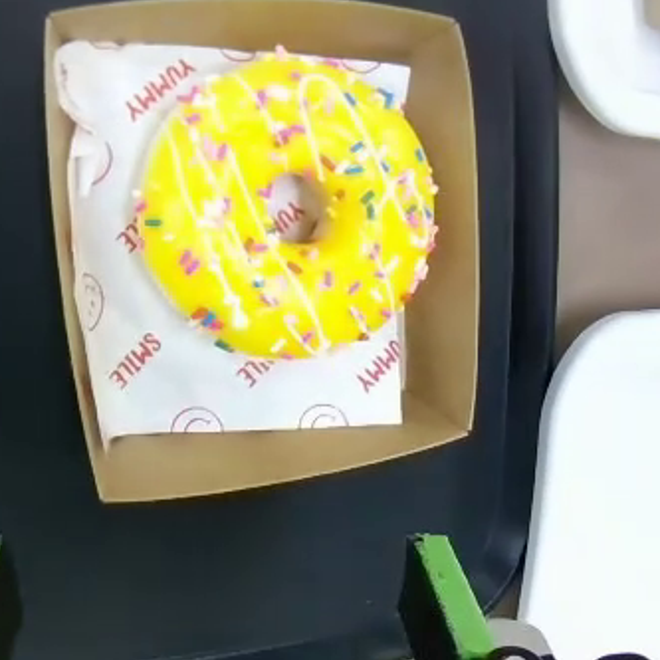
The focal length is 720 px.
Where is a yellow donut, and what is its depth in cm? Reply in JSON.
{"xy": [270, 296], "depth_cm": 20.6}
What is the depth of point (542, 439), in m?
0.271
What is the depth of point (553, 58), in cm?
25.2
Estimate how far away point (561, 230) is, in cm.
28.2
